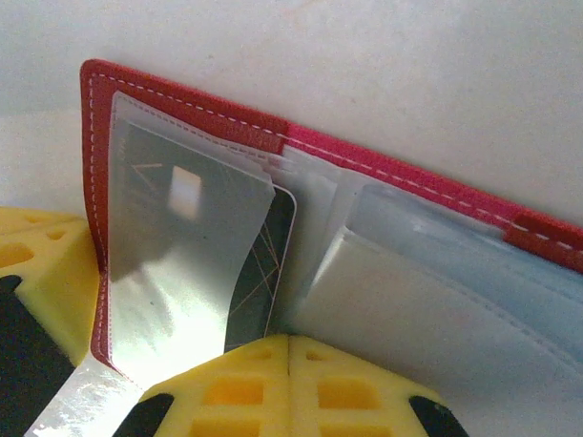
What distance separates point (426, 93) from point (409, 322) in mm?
44

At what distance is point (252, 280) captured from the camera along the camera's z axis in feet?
0.302

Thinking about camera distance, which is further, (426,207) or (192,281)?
(192,281)

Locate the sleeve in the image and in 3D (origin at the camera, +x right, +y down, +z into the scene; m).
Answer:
(173,277), at (-0.034, 0.017, 0.106)

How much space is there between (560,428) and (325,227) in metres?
0.058

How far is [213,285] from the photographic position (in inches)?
3.91

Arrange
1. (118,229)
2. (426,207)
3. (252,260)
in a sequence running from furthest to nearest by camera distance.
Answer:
(118,229), (252,260), (426,207)

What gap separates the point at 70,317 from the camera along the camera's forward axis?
3.98 inches

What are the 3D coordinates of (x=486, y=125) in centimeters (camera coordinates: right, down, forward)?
(3.1, -1.5, 6.1)

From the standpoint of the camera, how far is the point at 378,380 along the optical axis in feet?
0.228

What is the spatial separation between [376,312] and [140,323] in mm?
82

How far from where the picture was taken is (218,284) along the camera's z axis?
98mm

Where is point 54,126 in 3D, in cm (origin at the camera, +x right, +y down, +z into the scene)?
(-7.3, -2.8, 11.3)

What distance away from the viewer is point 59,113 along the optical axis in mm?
110

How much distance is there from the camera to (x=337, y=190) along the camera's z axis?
7.5cm

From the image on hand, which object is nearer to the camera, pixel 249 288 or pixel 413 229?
pixel 413 229

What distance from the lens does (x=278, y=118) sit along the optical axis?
77mm

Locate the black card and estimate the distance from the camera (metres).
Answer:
(263, 277), 0.090 metres

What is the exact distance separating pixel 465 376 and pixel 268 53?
0.076 metres
